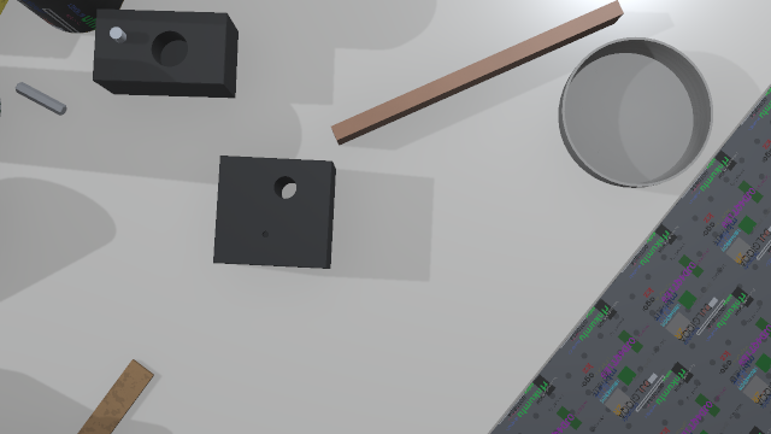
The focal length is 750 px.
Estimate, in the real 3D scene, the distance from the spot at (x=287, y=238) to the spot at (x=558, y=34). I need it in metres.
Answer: about 0.226m
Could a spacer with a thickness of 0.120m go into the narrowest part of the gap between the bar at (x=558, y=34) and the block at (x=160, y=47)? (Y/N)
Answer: N
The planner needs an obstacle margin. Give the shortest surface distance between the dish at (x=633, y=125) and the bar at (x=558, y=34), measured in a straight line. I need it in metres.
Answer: about 0.014m
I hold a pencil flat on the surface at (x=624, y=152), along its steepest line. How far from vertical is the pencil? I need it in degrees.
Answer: about 90°
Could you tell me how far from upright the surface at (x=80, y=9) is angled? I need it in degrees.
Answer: about 0°
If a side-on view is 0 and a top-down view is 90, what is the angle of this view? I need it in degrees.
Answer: about 86°
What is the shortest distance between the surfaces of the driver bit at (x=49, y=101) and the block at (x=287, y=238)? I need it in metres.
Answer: about 0.121m
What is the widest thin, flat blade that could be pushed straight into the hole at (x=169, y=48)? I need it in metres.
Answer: about 0.024m
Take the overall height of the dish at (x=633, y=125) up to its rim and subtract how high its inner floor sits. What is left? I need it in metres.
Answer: about 0.022m
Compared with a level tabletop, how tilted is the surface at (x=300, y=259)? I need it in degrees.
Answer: about 1°
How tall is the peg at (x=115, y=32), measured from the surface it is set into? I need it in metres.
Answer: about 0.009m
